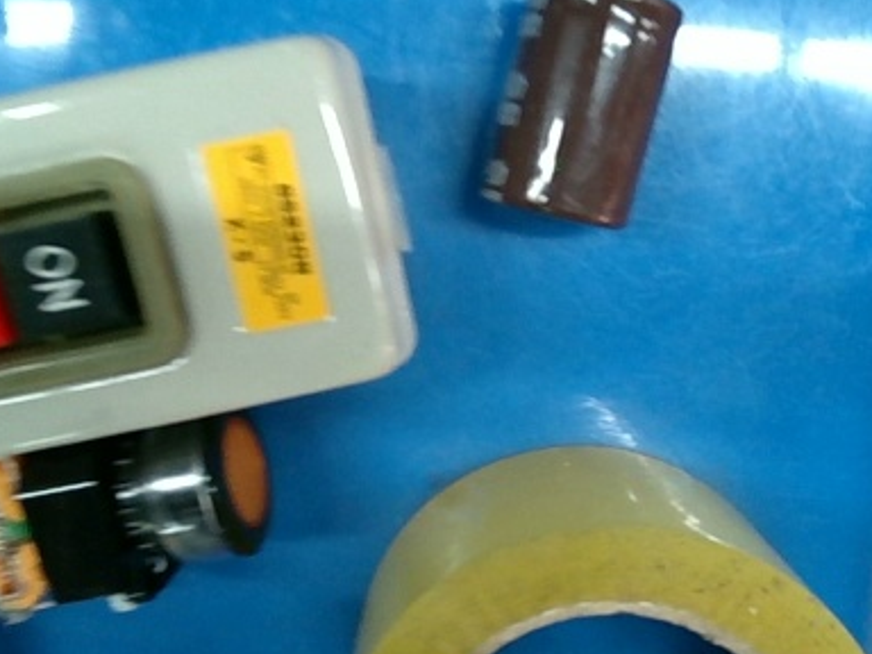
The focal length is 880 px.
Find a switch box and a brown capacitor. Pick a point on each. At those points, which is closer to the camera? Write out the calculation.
Switch box: pixel (85, 273), depth: about 13.8 cm
Brown capacitor: pixel (580, 98), depth: about 16.1 cm
Depths: 13.8 < 16.1
Closer to the camera: switch box
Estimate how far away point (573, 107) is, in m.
0.16
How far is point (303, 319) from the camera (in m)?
0.14
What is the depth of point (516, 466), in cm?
19.7
